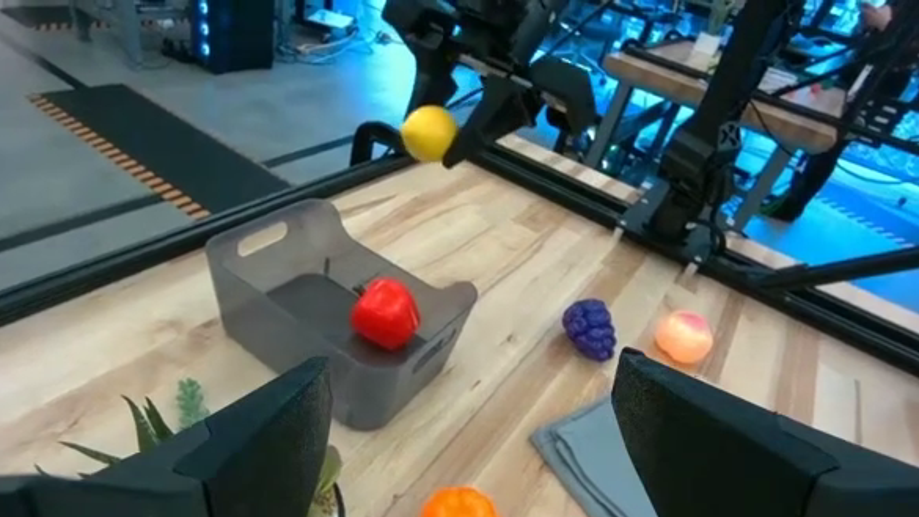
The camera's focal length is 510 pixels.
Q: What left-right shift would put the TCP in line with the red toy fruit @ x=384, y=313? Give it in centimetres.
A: Left 4.4 centimetres.
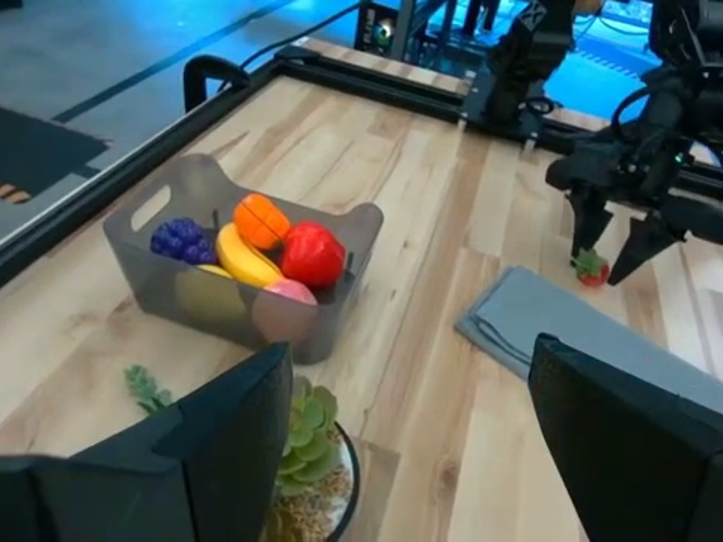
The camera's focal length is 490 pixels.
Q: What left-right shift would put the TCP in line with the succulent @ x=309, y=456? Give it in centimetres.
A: Left 4.0 centimetres.
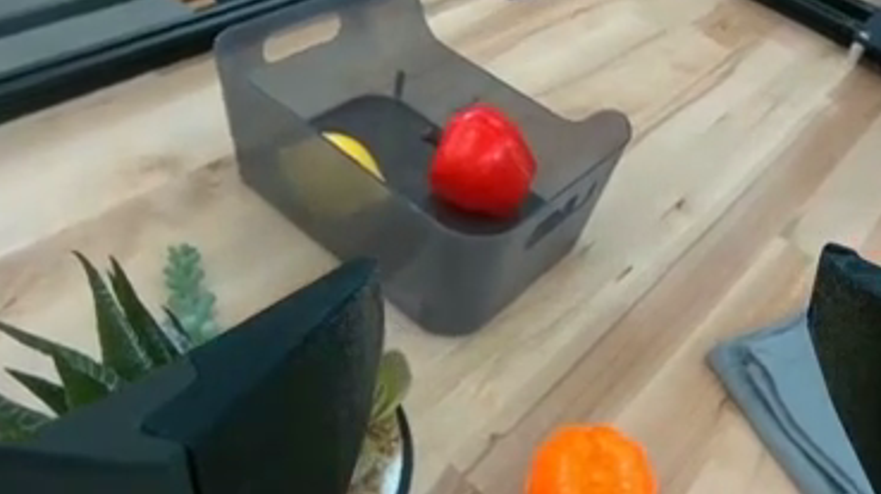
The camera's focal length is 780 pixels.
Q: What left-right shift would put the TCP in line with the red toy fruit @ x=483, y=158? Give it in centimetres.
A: Left 3.2 centimetres.
